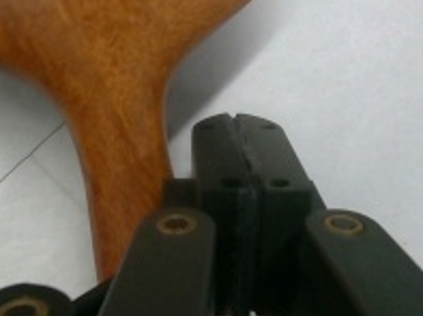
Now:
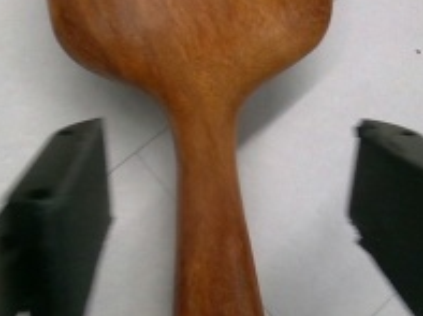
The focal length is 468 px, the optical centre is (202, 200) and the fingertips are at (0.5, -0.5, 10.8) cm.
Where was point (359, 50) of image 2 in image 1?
out of view
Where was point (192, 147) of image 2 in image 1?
[99, 154]
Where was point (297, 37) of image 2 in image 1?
out of view
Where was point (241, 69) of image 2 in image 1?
[158, 28]
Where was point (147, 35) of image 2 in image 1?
out of view
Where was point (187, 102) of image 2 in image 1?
[82, 87]
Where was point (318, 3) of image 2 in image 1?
out of view
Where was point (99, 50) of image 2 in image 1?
out of view
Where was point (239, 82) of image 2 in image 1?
[158, 48]
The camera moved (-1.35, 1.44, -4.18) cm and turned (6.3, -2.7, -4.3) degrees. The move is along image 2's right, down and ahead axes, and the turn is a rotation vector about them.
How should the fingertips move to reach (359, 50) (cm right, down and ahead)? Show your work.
Match in image 1: out of view, so can't triangulate
Estimated depth ~ 16.8 cm
Right of the camera = (x - centre x) * depth / focal length = (359 - 202) * 16.8 / 468 = 5.6 cm
Down from the camera = (y - centre y) * depth / focal length = (50 - 200) * 16.8 / 468 = -5.4 cm
Offset = (right, down, depth) - fingertips = (5.6, -5.4, 16.8) - (0.5, -0.5, 10.8) = (5.1, -4.9, 6.0) cm
Between the fingers? no
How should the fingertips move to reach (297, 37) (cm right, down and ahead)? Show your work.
Match in image 1: out of view, so can't triangulate
Estimated depth ~ 12.8 cm
Right of the camera = (x - centre x) * depth / focal length = (297 - 202) * 12.8 / 468 = 2.6 cm
Down from the camera = (y - centre y) * depth / focal length = (37 - 200) * 12.8 / 468 = -4.5 cm
Offset = (right, down, depth) - fingertips = (2.6, -4.5, 12.8) - (0.5, -0.5, 10.8) = (2.1, -4.0, 2.0) cm
Between the fingers? no
